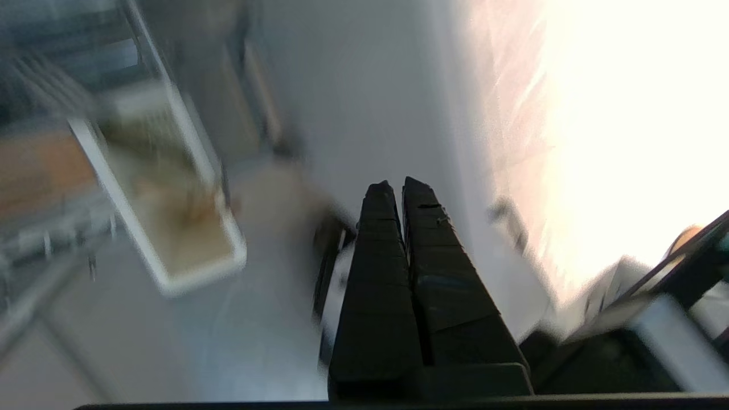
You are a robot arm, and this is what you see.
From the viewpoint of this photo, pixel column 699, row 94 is 128 cm away.
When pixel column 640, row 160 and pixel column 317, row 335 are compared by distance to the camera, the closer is pixel column 317, row 335.
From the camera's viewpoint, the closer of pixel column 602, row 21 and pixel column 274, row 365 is pixel column 274, row 365.
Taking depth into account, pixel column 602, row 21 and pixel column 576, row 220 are 63 cm apart.
